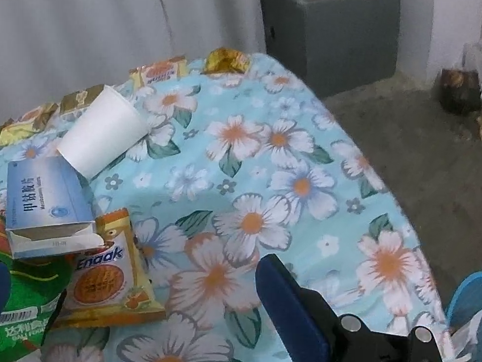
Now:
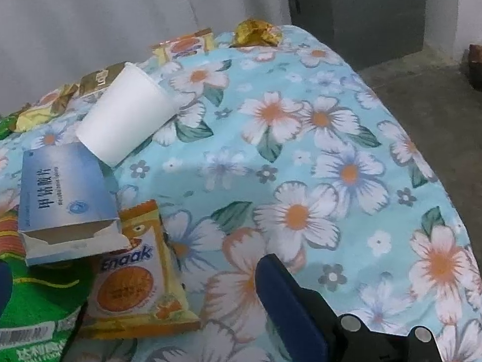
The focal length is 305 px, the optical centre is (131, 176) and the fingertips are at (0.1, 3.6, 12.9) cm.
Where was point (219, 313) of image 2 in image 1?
[182, 305]
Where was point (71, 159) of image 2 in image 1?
[53, 170]
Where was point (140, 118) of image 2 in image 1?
[116, 136]
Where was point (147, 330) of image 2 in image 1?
[118, 318]
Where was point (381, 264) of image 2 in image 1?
[329, 263]
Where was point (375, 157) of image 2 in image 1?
[327, 172]
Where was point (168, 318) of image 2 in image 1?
[137, 307]
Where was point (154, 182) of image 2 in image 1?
[126, 193]
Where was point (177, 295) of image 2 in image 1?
[145, 287]
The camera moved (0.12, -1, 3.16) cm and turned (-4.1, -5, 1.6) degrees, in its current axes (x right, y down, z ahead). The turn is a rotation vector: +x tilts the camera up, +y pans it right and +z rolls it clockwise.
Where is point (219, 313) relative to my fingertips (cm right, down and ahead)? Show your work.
Same point in image 1: (182, 305)
Lens distortion: too large to triangulate
Depth ≈ 17.1 cm
Right of the camera ≈ 5.5 cm
Down from the camera ≈ 8.6 cm
Offset = (right, down, depth) - fingertips = (5.5, 8.6, 17.1) - (0.1, 3.6, 12.9) = (5.4, 5.0, 4.2) cm
Would the fingertips close on that exact spot? no
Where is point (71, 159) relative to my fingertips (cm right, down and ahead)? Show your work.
Same point in image 1: (53, 170)
Lens distortion: small
Without the rotation = (53, 170) rotated by (4.1, 5, -1.6) degrees = (80, 150)
Disparity in x = 80 - 71 = 9 px, too small to triangulate
Depth ≈ 27.5 cm
Right of the camera = (x - centre x) * depth / focal length = (71 - 131) * 27.5 / 305 = -5.4 cm
Down from the camera = (y - centre y) * depth / focal length = (159 - 176) * 27.5 / 305 = -1.5 cm
Offset = (right, down, depth) - fingertips = (-5.4, -1.5, 27.5) - (0.1, 3.6, 12.9) = (-5.5, -5.1, 14.6) cm
Would the fingertips close on that exact spot? no
